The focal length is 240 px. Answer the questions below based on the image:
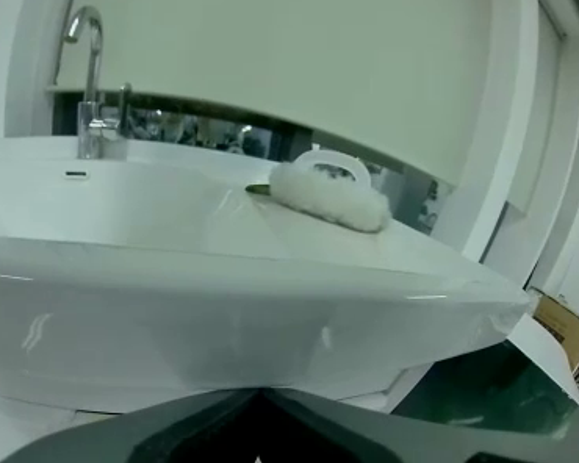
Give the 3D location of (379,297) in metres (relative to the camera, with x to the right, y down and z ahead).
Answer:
(0.040, 0.028, 0.100)

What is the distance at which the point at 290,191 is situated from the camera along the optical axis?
33.0 centimetres

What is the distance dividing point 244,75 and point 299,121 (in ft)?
0.678

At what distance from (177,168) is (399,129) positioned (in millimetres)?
780

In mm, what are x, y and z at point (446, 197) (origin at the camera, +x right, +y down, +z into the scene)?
(761, -181, 1074)

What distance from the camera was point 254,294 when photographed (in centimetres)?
8.0

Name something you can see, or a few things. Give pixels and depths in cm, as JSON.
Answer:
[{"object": "tap", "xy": [91, 132], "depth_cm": 33.4}]

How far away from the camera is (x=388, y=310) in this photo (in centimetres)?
10.3

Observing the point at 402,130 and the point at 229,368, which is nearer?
the point at 229,368

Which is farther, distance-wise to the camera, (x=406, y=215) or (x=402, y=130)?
(x=406, y=215)

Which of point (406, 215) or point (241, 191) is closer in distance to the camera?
point (241, 191)

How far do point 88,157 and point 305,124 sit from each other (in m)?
0.592

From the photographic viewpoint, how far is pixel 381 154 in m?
0.862

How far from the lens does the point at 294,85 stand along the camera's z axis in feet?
2.184

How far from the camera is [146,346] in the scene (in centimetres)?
7.3

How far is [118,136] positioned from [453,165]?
4.010 ft

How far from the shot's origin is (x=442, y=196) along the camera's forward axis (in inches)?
44.44

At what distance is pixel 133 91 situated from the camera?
20.61 inches
